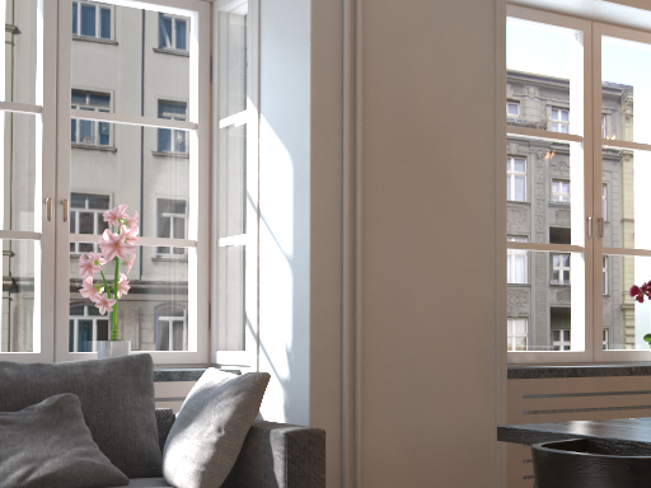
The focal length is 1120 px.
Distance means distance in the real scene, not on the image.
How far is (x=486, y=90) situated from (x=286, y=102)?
0.87 meters

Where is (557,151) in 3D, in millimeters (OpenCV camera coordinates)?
(12369, -4913, 59467)

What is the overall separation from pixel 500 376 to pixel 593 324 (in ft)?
2.73

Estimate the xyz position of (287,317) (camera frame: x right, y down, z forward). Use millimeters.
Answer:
(-146, 291, 4465)

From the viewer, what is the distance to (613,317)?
5882cm

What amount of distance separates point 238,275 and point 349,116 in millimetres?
25907

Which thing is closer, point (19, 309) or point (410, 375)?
point (410, 375)

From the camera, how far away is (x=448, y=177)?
15.3 ft

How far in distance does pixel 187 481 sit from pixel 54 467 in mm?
432

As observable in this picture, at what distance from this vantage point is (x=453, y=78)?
4.70 meters

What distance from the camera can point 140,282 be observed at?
177 ft

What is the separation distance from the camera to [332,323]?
4.35m

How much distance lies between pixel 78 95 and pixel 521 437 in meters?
53.4

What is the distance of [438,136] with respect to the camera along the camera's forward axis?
4.65 meters

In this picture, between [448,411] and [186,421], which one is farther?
[448,411]

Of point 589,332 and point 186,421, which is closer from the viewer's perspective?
point 186,421

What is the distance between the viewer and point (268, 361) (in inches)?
181

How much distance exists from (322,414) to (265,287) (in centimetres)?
64

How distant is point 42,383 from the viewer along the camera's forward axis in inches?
161

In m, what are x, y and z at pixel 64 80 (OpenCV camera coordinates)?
(-1.10, -0.68, 4.89)

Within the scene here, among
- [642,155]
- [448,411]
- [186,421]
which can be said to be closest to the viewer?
[186,421]

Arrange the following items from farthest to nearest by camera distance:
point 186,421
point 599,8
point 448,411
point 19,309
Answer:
point 19,309
point 599,8
point 448,411
point 186,421

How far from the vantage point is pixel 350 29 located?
4437mm
